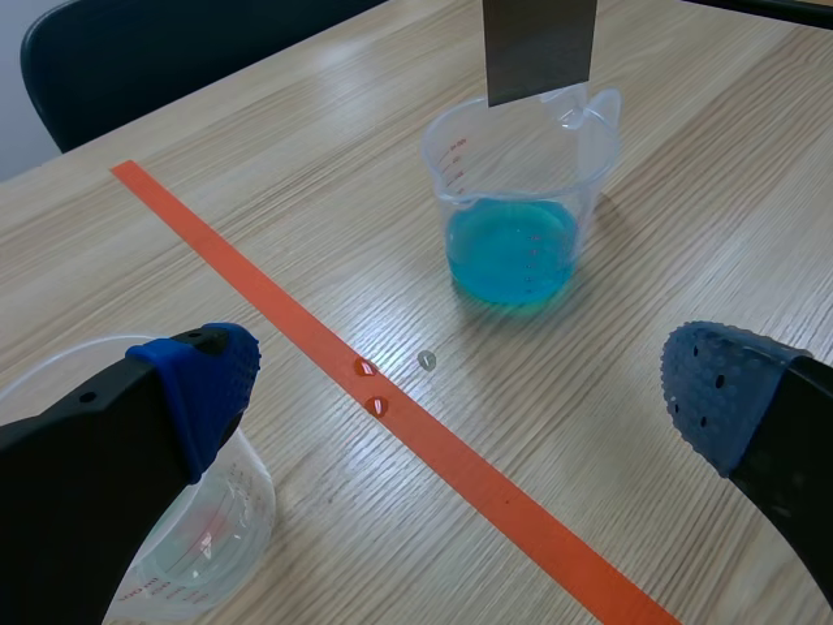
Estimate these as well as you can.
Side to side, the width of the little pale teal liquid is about 66 millimetres.
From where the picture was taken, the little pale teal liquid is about 253 millimetres away.
